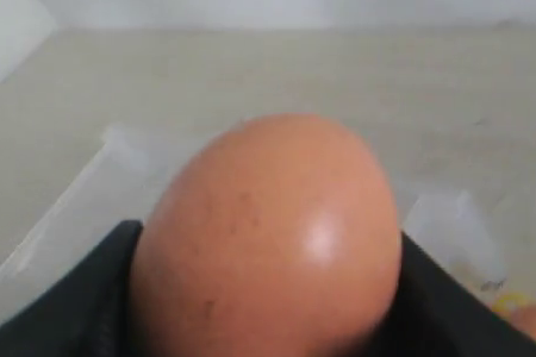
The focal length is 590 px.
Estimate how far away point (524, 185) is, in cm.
37.4
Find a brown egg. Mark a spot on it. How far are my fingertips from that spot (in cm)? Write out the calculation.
Where the fingertips would meet: pixel (258, 263), depth ≈ 12.0 cm
Brown egg: pixel (267, 261), depth ≈ 8.4 cm
Ahead = object depth - fingertip depth = 8.4 - 12.0 = -3.6 cm
Right of the fingertips ≈ 0.1 cm
Down from the fingertips ≈ -1.0 cm
Distance = sqrt(ahead^2 + right^2 + down^2) = sqrt((-3.6)^2 + 0.1^2 + (-1.0)^2) = 3.7 cm
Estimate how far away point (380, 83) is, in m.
0.523
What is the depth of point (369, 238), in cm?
8.9
